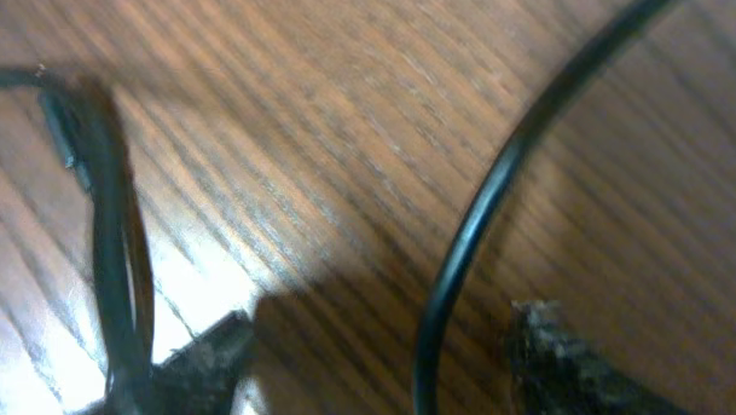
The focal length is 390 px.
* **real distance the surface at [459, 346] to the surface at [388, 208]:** 4 cm
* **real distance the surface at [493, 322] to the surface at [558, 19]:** 8 cm
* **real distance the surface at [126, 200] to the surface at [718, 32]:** 17 cm
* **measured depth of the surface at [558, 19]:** 11 cm
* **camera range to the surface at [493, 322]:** 10 cm
